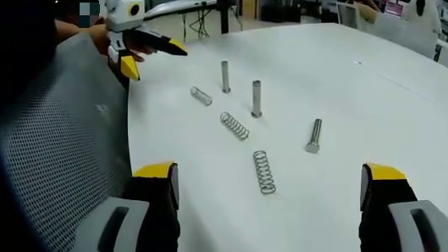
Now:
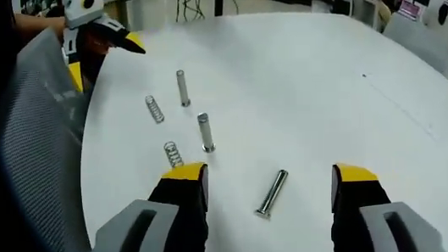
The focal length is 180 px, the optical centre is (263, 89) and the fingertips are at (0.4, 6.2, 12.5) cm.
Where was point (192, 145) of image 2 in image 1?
[242, 115]
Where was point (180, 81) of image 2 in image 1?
[224, 71]
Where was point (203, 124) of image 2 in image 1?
[258, 88]
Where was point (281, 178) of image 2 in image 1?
[318, 124]
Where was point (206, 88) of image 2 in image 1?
[239, 80]
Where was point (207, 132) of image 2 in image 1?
[259, 97]
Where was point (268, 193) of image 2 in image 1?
[311, 134]
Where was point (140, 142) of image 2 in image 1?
[194, 120]
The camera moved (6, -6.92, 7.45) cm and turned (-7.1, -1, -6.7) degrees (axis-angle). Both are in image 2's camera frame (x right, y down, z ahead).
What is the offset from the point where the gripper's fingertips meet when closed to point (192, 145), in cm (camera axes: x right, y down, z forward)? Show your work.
Match in image 1: (242, 115)
Lens distortion: too large to triangulate
Depth: about 20.9 cm
Right of the camera: about -9.0 cm
Down from the camera: about 7.1 cm
Offset = (right, down, depth) - fingertips = (-9.0, 7.1, 20.9) - (0.4, 6.2, 12.5) = (-9.4, 0.9, 8.4) cm
Would closing now pinch that exact spot? no
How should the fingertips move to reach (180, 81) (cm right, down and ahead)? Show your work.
Match in image 1: (224, 71)
Lens distortion: too large to triangulate
Depth: about 23.1 cm
Right of the camera: about -11.4 cm
Down from the camera: about -1.1 cm
Offset = (right, down, depth) - fingertips = (-11.4, -1.1, 23.1) - (0.4, 6.2, 12.5) = (-11.8, -7.3, 10.6) cm
Would closing now pinch that exact spot? no
